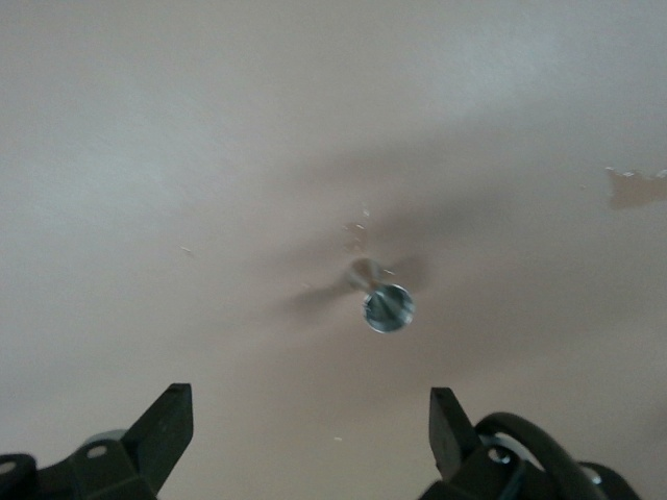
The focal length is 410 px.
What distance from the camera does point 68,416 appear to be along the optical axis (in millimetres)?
481

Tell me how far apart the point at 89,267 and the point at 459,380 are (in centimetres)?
47.8

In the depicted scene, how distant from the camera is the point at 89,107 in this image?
1.346 feet

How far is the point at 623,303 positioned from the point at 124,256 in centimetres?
64.6

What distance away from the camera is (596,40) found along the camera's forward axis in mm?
469

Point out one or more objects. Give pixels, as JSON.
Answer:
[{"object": "jigger", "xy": [386, 304]}]

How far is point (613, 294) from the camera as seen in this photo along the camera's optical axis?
21.62 inches

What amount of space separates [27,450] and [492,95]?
2.282ft

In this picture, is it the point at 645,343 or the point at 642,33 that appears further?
the point at 645,343

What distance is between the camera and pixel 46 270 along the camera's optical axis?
1.443ft

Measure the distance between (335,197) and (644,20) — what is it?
0.419m

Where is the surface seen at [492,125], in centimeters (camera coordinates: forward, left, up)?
(47.4, -18.4, 15.2)

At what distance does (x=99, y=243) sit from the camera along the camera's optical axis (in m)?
0.441

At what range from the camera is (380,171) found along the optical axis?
467 millimetres

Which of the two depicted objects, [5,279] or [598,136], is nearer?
[5,279]

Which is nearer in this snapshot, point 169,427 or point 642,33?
point 169,427

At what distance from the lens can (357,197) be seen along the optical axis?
470 mm

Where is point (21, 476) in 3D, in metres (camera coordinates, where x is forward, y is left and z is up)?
(0.095, 0.075, -0.052)
